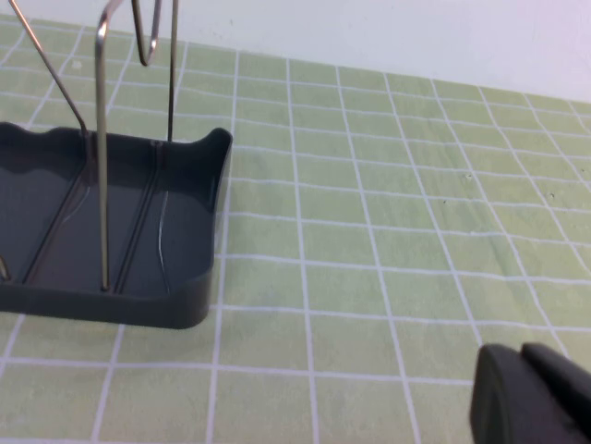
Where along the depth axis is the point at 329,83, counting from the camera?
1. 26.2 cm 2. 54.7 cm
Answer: 2
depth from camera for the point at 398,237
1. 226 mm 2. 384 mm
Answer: 2
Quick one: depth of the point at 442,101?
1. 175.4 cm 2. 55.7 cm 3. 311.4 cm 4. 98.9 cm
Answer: 2
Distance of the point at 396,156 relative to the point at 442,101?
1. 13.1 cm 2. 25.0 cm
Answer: 1
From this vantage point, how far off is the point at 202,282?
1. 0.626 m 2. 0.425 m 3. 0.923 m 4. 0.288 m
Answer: 4
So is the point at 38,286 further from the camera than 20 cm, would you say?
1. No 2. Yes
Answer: 2
